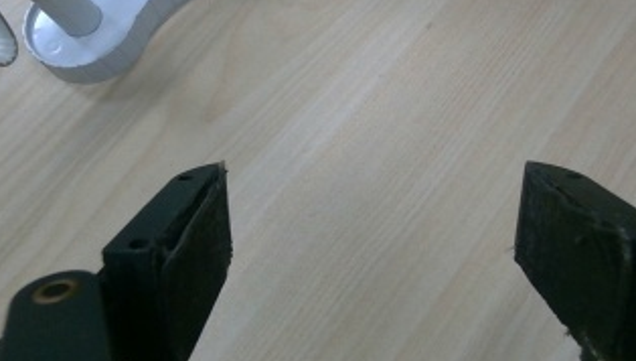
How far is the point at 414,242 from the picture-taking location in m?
0.19

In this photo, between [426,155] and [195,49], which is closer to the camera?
[426,155]

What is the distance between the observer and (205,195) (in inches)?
3.56

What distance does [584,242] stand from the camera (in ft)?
0.25

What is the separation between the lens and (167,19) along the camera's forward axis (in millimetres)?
233

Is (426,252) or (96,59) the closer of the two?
(426,252)

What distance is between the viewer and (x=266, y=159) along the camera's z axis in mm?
206

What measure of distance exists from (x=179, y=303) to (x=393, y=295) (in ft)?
0.41

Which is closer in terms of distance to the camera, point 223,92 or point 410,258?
point 410,258

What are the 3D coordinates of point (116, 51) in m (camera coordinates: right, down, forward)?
(-0.098, -0.063, 0.217)

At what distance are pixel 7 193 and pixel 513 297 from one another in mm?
233

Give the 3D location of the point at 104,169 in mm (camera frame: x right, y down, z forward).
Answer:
(-101, -6, 213)

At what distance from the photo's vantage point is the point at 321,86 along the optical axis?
0.702ft

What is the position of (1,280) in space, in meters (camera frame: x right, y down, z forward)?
(-0.139, 0.044, 0.201)

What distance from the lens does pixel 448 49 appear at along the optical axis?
0.698 ft

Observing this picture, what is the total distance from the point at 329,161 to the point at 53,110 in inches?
5.56

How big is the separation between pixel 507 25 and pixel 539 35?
0.055 ft

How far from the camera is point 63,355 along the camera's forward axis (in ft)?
0.18

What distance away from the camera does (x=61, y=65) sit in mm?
215

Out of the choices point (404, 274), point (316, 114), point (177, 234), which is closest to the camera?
point (177, 234)

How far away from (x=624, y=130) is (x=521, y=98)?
0.05 meters

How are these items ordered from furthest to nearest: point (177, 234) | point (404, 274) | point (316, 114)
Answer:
1. point (316, 114)
2. point (404, 274)
3. point (177, 234)

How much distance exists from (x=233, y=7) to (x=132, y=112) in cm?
7.6
